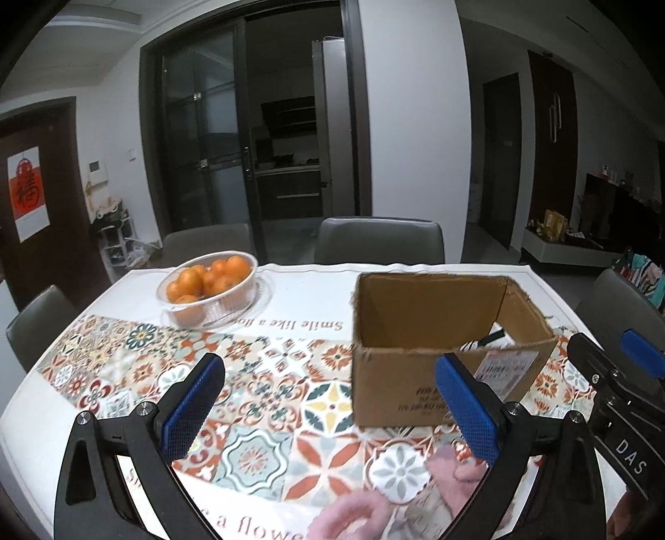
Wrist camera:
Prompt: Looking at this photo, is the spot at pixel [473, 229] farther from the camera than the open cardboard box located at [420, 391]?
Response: Yep.

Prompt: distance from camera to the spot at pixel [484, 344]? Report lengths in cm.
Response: 27.1 centimetres, roughly.

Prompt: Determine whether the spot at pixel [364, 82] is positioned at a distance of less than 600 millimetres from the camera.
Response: Nope.

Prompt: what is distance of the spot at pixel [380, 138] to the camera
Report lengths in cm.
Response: 118.0 centimetres, roughly.

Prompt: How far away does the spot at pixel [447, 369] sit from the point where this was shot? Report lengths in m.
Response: 0.095 metres or so.

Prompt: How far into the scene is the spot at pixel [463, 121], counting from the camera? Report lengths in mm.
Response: Around 1051 millimetres.

